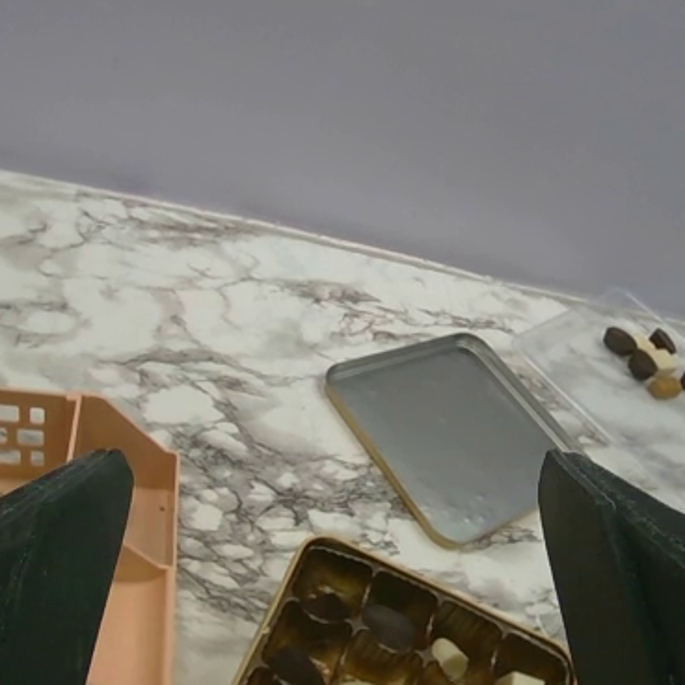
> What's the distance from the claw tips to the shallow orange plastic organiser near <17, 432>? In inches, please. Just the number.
13.6
